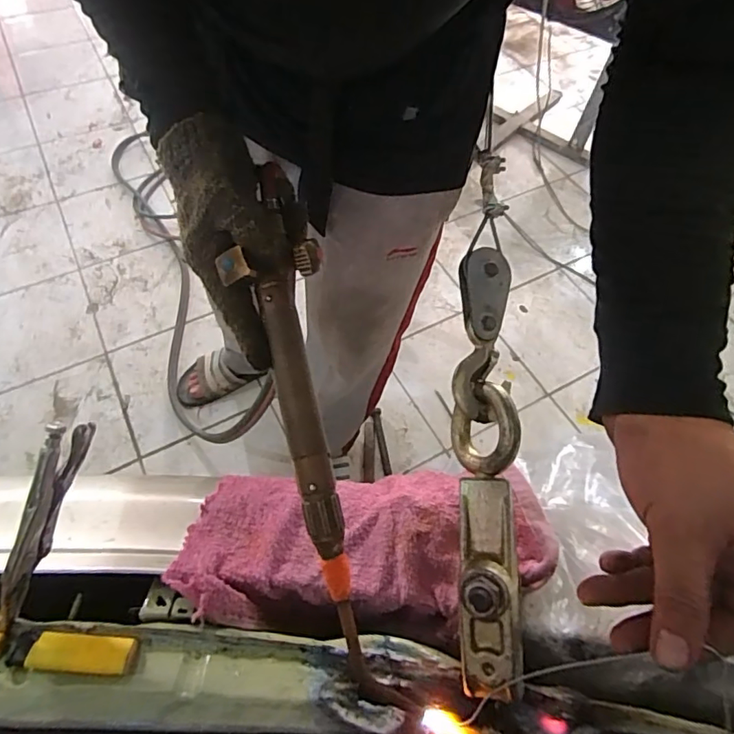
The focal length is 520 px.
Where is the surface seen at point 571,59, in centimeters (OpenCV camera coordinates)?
(91.4, -137.6, 223.1)

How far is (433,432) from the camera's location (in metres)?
1.256

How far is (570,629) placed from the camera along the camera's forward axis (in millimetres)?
405

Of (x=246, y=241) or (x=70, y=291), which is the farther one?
(x=70, y=291)

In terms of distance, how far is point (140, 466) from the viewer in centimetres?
117.1

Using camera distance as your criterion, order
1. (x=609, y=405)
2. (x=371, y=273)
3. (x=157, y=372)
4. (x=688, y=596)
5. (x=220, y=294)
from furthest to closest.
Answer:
1. (x=157, y=372)
2. (x=371, y=273)
3. (x=220, y=294)
4. (x=609, y=405)
5. (x=688, y=596)

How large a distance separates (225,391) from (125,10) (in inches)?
38.13

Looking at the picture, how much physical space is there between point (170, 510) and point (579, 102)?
2.320 m

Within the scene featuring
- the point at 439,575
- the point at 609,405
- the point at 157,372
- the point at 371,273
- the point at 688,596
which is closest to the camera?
the point at 688,596

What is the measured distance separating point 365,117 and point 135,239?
1.340m

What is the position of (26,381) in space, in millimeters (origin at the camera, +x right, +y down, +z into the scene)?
(-859, 33, 1310)

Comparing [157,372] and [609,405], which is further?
[157,372]

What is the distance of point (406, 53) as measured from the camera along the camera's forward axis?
0.401m

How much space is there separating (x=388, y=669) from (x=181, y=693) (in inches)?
5.61

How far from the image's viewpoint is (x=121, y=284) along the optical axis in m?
1.460

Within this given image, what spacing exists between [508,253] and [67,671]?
145.2 cm

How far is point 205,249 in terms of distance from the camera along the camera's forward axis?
14.01 inches

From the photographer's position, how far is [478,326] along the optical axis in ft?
1.369

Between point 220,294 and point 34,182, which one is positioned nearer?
point 220,294

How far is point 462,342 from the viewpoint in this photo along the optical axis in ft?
4.562

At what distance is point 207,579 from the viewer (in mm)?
418

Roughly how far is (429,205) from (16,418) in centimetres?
121.1

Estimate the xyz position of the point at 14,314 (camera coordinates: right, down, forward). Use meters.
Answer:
(-0.964, -0.146, 1.406)
